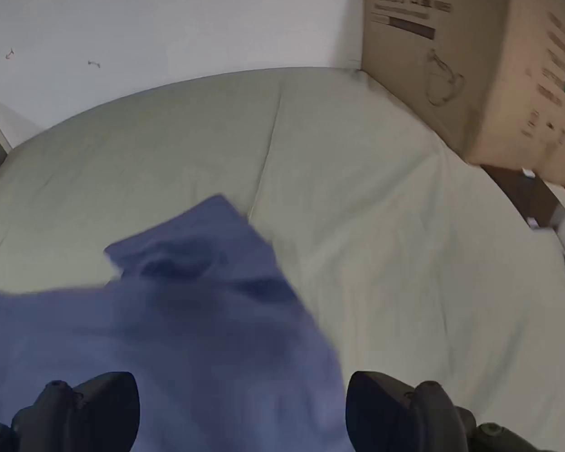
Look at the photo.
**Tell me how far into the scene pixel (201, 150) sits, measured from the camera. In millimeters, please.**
About 413 millimetres

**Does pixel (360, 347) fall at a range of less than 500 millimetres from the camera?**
Yes

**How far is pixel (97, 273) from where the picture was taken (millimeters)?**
About 250 millimetres

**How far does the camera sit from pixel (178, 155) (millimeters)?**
About 407 millimetres

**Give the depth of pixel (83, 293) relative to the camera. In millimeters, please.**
About 228 millimetres

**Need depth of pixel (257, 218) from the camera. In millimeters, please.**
About 303 millimetres

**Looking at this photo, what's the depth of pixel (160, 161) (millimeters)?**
About 398 millimetres

